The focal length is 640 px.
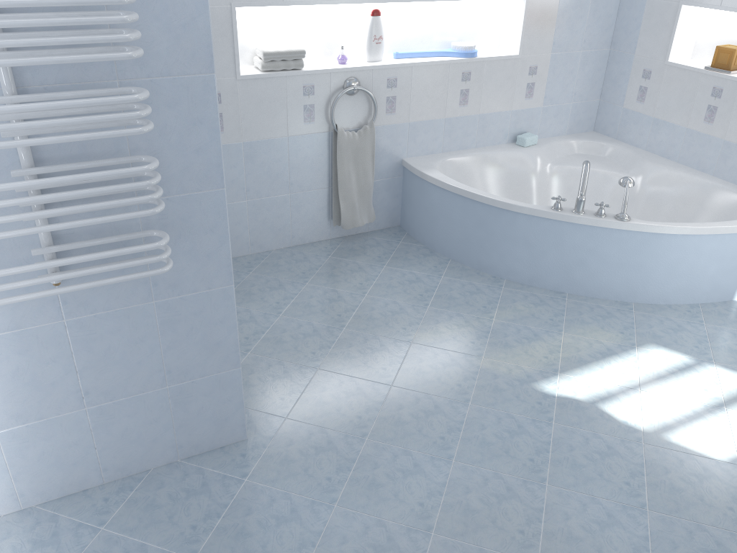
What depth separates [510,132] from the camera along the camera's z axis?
416 centimetres

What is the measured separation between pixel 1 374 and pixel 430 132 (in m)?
2.74

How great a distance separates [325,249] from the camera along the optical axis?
12.4 ft

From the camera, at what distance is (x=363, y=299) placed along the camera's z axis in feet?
10.8

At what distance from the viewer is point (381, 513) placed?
2.11 metres

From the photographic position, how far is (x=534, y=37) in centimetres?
391

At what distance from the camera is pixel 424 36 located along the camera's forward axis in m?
3.78

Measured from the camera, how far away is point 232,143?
11.0ft

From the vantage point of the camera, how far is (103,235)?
1.80 m

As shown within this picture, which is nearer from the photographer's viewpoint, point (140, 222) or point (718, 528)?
point (140, 222)

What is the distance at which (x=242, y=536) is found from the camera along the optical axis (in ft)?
6.61

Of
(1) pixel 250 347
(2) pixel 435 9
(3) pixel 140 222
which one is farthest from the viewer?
(2) pixel 435 9

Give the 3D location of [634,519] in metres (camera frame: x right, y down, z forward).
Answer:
(0.88, 0.81, 2.12)

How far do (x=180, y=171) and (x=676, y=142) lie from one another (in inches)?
128

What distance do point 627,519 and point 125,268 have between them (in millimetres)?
1794

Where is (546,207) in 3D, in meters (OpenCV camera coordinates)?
(0.91, -0.36, 3.27)

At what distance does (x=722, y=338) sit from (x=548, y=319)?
81 centimetres

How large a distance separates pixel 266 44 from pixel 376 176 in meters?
0.97

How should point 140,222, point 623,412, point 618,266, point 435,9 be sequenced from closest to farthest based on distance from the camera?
1. point 140,222
2. point 623,412
3. point 618,266
4. point 435,9

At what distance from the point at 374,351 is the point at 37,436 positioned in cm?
140

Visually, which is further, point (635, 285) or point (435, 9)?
point (435, 9)

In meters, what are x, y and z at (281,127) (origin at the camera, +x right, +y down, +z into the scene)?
(-0.47, -0.80, 3.42)

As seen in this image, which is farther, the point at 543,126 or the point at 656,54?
the point at 543,126
